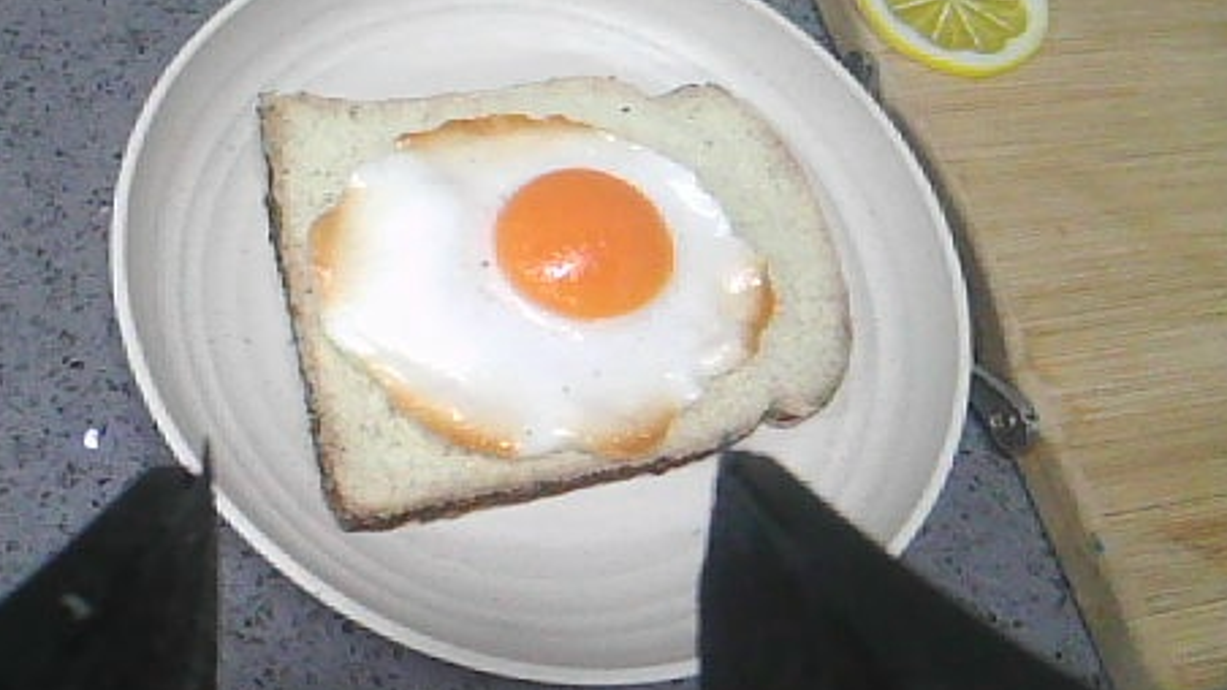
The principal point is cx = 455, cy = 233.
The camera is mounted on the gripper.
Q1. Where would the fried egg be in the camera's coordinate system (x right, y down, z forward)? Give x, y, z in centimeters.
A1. 1.8, 1.0, 29.8

